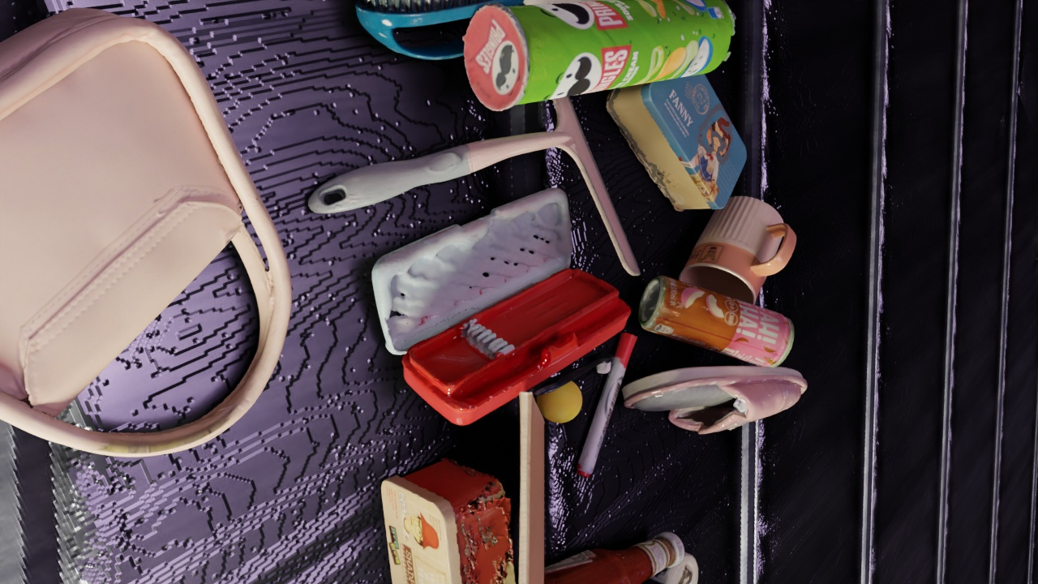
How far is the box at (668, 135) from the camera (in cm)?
73.8
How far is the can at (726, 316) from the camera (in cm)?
74.9
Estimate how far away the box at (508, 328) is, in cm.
57.6
